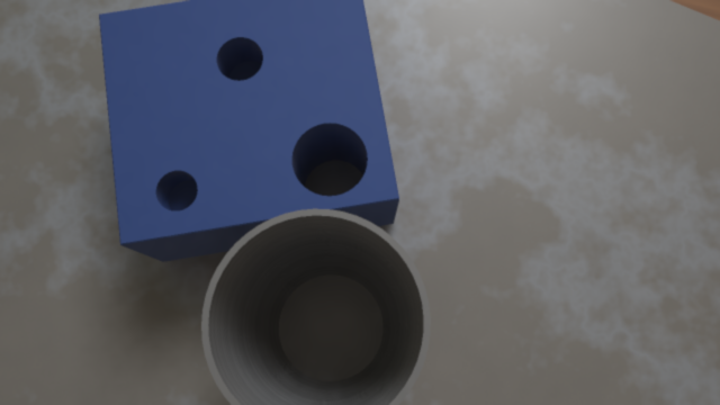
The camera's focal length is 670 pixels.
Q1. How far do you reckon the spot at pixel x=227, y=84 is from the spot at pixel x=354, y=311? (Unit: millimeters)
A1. 113 millimetres

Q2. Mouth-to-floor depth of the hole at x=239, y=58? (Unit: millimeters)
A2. 23 millimetres

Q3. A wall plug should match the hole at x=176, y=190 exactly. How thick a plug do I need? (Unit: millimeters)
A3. 16 millimetres

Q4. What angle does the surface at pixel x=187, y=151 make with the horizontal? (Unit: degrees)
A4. 0°

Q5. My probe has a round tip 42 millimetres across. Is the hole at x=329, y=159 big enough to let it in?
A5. nope

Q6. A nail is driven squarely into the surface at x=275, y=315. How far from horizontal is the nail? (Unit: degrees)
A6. 15°

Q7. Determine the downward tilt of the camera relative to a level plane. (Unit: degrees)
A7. 78°

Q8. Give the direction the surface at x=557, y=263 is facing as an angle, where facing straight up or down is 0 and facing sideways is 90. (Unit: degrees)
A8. 0°

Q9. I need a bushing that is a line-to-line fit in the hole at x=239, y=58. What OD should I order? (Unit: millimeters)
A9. 19 millimetres

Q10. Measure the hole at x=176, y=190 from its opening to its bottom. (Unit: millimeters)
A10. 17 millimetres

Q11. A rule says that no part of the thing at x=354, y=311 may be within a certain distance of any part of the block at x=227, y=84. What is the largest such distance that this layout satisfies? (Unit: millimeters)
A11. 7 millimetres

